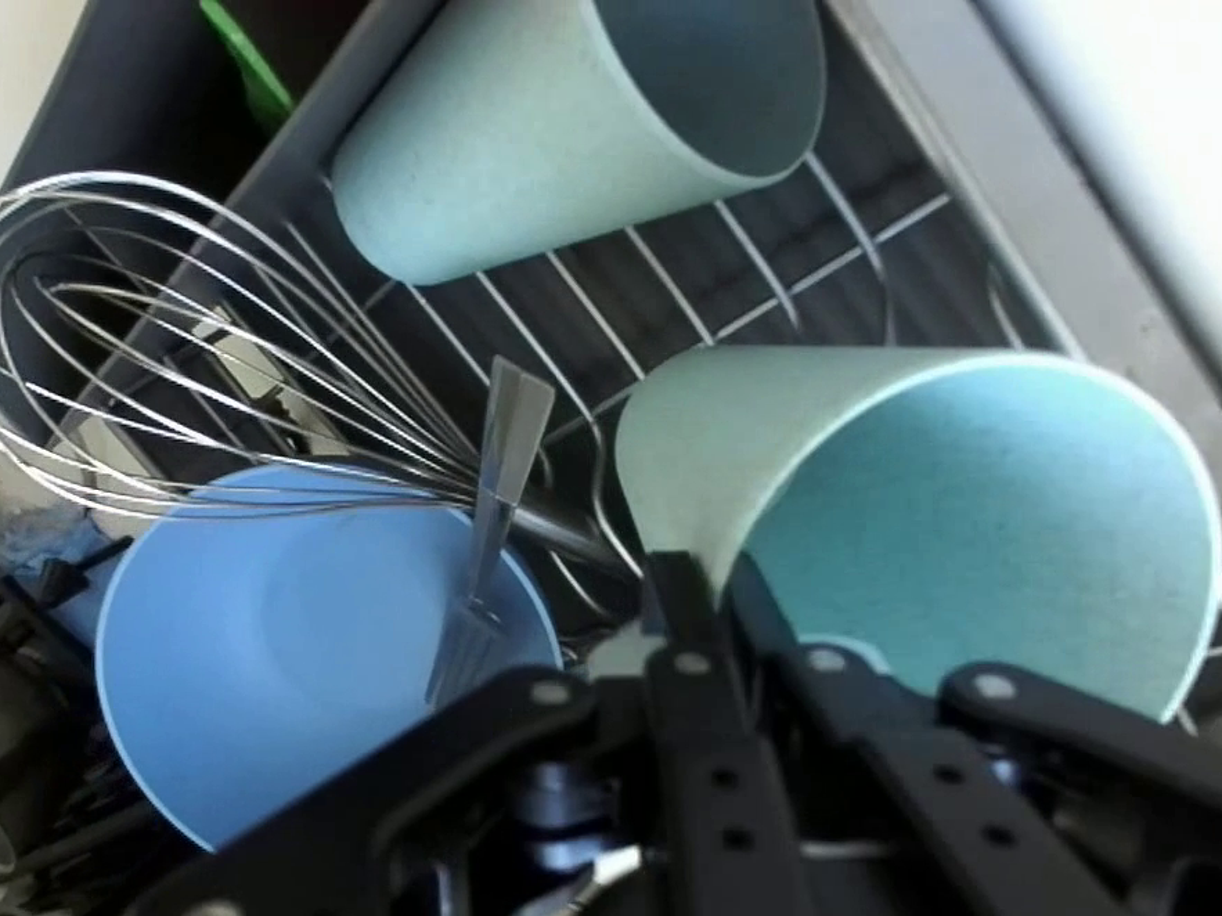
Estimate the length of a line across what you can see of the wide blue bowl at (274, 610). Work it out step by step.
Real size ≈ 12.8 cm
Edges: (98, 678), (428, 676)
Size in the image = √((428 − 98)² + (678 − 676)²) = 330 px
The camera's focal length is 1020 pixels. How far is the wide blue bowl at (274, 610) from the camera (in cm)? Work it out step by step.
Distance from the camera = focal length × real size ÷ size in the image = 1020 × 12.8 ÷ 330 = 39.6 cm
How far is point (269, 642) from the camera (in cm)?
42.5
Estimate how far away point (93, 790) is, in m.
0.924
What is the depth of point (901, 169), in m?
0.292
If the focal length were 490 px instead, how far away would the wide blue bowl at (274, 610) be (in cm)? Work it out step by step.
Distance from the camera = focal length × real size ÷ size in the image = 490 × 12.8 ÷ 330 = 19.0 cm
